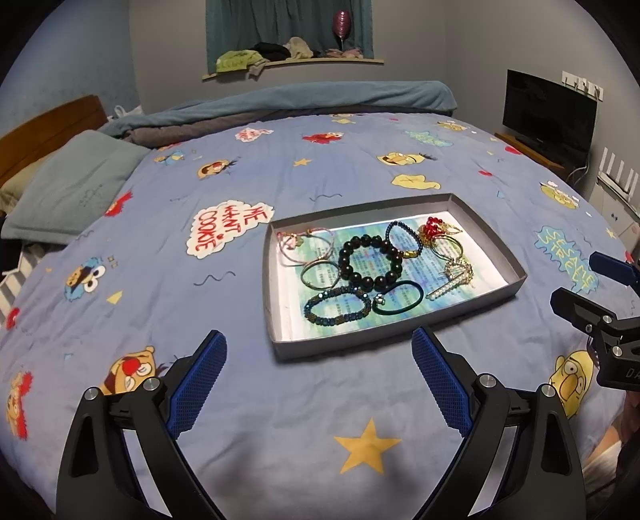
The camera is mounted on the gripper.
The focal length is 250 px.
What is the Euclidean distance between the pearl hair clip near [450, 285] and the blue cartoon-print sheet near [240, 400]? ~25.2 cm
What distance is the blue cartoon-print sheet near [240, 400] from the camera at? ~19.2 cm
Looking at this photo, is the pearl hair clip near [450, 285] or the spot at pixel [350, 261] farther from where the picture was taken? The spot at pixel [350, 261]
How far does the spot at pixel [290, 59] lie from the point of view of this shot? ~160.2 cm
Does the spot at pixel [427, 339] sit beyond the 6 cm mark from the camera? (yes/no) Yes
